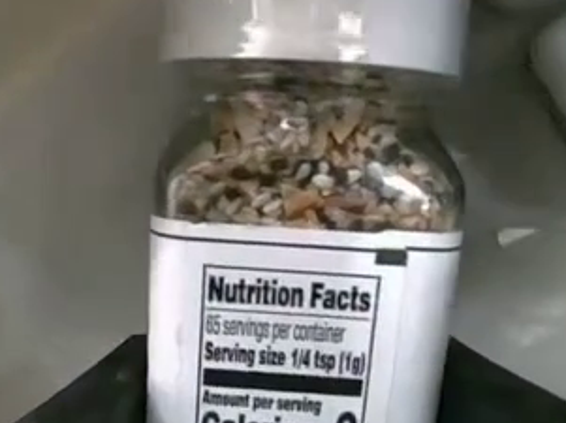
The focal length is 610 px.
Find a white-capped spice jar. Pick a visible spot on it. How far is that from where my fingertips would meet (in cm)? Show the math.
Where the fingertips would meet: at (290, 357), depth ~ 10.9 cm
White-capped spice jar: at (313, 194), depth ~ 8.0 cm
Forward = object depth - fingertip depth = 8.0 - 10.9 = -2.9 cm
Right of the fingertips ~ 0.0 cm
Down from the fingertips ~ -2.6 cm
Distance = sqrt(forward**2 + right**2 + down**2) = sqrt((-2.9)**2 + 0.0**2 + (-2.6)**2) = 3.9 cm
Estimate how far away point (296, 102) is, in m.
0.08
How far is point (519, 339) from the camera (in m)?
0.13
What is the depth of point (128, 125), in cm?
12.7
